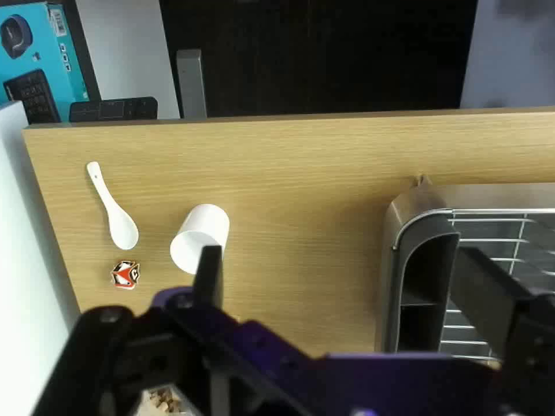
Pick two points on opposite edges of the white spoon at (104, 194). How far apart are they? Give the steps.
Real span ≈ 14.7 cm
Edges: (89, 162), (132, 249)
Span in pixels = sqrt((132 - 89)^2 + (249 - 162)^2) = 97 px
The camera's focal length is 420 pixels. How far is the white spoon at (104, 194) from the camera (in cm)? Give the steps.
Depth = focal length * real span / span in pixels = 420 * 14.7 / 97 = 63.6 cm
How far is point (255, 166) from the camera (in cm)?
59.0
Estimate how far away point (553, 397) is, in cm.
7.4
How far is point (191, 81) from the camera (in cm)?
128.1
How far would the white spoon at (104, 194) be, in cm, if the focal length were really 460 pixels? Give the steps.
Depth = focal length * real span / span in pixels = 460 * 14.7 / 97 = 69.7 cm
